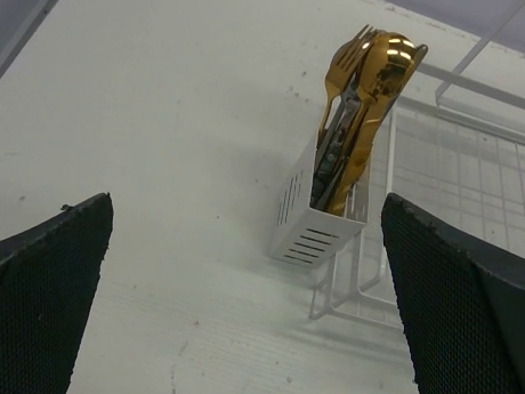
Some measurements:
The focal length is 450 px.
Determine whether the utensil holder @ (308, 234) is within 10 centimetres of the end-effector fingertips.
No

